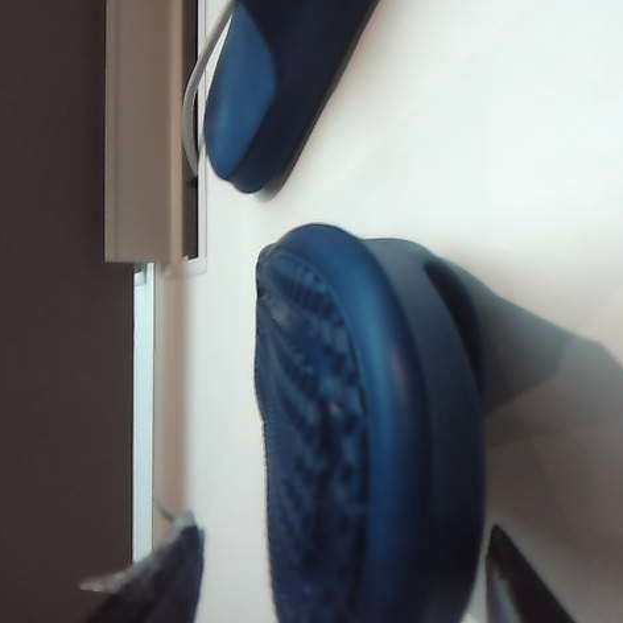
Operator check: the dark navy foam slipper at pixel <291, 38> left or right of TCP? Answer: left
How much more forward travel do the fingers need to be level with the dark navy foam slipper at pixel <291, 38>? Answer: 25.6 cm
